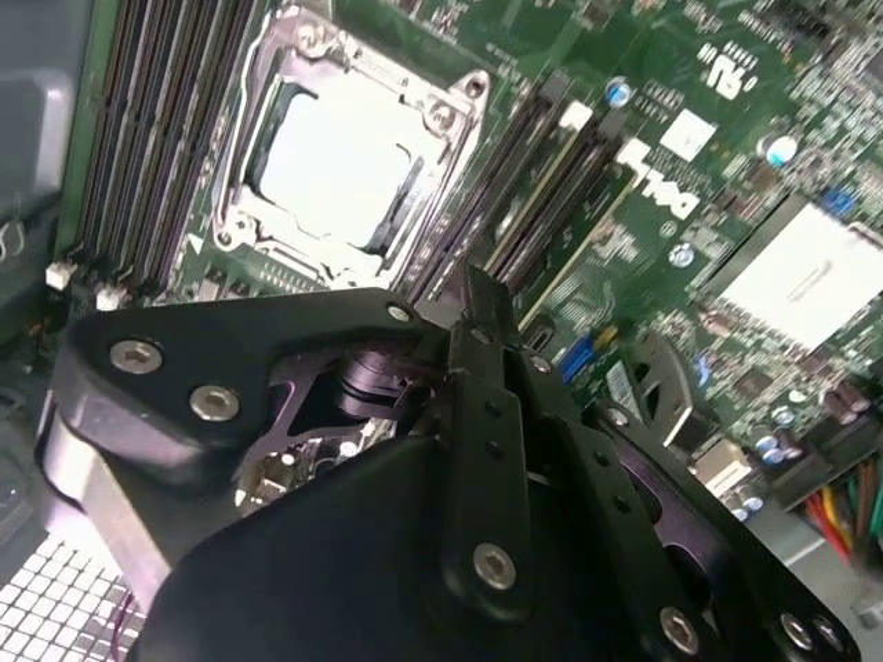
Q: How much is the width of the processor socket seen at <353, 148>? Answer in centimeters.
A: Approximately 7.4cm.
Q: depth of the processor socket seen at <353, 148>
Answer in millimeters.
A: Approximately 181mm.
